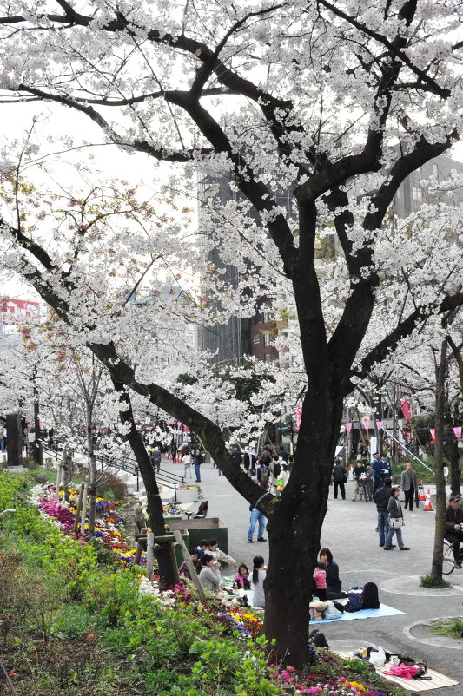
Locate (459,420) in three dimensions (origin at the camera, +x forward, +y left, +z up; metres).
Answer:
(28.67, -9.15, -2.92)

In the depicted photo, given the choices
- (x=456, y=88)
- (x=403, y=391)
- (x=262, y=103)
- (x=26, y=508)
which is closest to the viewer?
(x=456, y=88)

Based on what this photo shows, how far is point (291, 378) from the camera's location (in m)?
21.1

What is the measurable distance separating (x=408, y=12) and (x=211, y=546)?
1042cm

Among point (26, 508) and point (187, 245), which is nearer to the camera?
point (187, 245)

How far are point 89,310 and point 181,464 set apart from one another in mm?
41389

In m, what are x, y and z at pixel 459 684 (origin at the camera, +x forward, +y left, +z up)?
(9.02, -2.88, -4.26)

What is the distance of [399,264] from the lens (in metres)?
9.38

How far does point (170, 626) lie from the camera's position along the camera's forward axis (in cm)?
670

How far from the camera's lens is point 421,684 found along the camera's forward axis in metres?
9.01

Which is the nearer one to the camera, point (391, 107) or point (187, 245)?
point (391, 107)

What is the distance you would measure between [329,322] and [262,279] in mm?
7445

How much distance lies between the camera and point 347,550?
18.5 metres

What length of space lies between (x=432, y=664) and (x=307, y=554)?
12.8 ft

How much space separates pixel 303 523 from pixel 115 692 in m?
2.80

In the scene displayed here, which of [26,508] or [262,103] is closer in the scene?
[262,103]

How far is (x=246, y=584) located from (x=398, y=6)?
10729mm

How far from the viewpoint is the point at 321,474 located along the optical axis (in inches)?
299

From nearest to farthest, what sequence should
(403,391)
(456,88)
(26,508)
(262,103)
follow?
1. (456,88)
2. (262,103)
3. (26,508)
4. (403,391)

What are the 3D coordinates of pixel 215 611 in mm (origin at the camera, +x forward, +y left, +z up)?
(9172, 201, -3392)

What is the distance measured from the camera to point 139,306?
1124cm

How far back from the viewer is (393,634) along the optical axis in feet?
37.5

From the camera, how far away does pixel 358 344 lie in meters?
7.93
